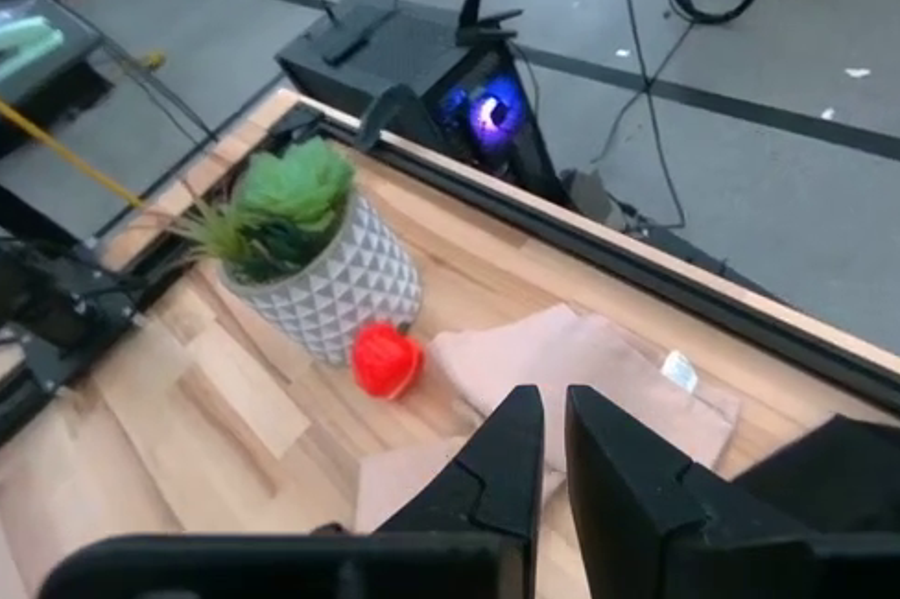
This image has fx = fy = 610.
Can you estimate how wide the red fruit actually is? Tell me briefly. About 6.4 cm, judging by the image.
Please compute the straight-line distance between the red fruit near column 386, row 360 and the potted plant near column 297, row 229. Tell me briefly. 12.1 cm
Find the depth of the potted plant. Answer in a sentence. It's about 44.7 cm away.
